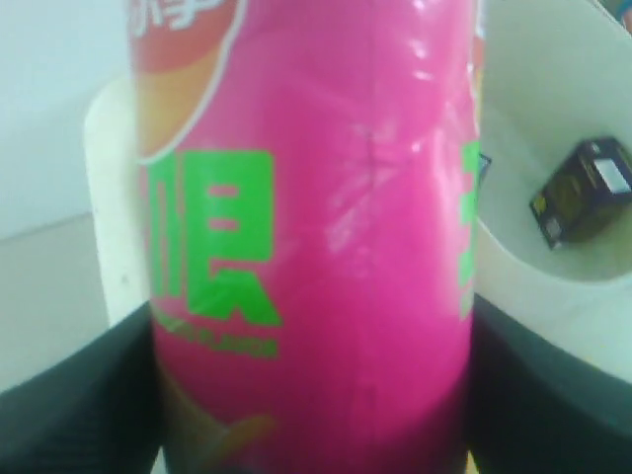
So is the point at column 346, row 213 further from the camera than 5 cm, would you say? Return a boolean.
True
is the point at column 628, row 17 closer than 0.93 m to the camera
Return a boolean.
True
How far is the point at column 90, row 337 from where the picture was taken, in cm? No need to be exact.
Its depth is about 42 cm.
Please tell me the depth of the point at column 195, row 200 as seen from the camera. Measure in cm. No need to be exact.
Its depth is about 8 cm.
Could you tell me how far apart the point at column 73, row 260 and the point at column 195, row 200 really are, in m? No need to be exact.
They're about 0.43 m apart.
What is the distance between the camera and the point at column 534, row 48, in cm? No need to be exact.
Looks like 43 cm.
